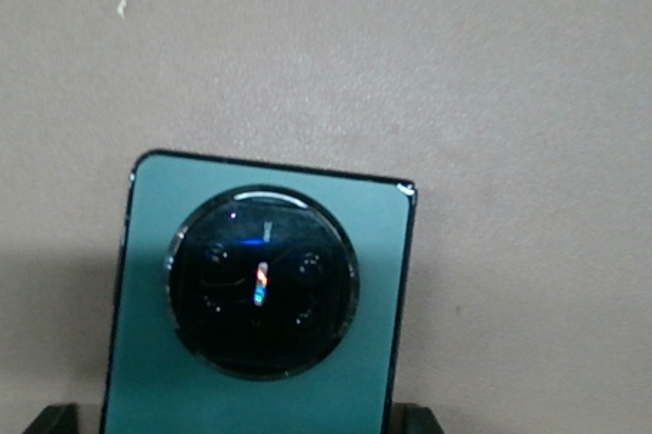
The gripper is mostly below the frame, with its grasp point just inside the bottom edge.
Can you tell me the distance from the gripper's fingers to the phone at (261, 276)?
around 58 millimeters
